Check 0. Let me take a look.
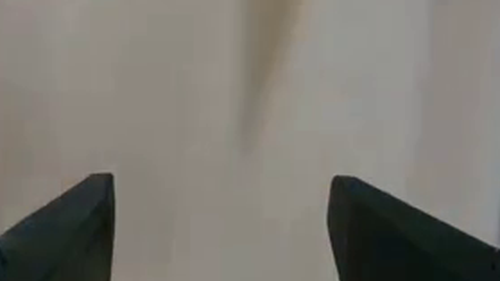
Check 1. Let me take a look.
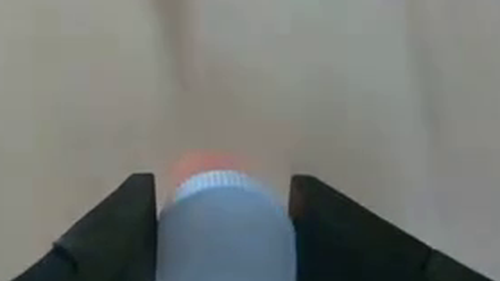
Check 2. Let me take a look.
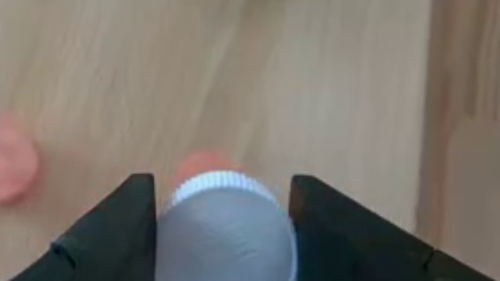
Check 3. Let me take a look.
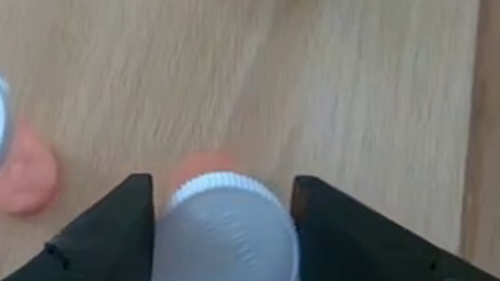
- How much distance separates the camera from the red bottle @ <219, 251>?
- 10.0 cm.
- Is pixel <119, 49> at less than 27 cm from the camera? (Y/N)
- Y.
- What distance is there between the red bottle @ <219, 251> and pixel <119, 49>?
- 8.8 cm.
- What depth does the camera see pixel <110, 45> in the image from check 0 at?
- 18.1 cm.
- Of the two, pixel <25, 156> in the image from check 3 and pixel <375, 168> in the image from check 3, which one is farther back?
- Pixel <375, 168> in the image from check 3.
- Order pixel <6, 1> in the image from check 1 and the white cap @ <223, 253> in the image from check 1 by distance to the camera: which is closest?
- The white cap @ <223, 253> in the image from check 1.
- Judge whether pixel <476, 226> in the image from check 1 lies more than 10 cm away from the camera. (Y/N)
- Y.
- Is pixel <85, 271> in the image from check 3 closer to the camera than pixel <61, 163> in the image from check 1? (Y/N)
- Y.
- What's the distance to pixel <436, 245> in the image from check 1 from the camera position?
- 19.4 cm.
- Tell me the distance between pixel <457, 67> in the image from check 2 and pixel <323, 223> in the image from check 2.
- 28.9 cm.
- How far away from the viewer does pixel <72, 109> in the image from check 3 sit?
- 16.2 cm.
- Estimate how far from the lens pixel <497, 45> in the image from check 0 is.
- 25.5 cm.
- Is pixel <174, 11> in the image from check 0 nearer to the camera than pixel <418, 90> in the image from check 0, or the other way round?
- Pixel <174, 11> in the image from check 0.
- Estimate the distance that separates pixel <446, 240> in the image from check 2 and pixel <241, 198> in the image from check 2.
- 25.5 cm.
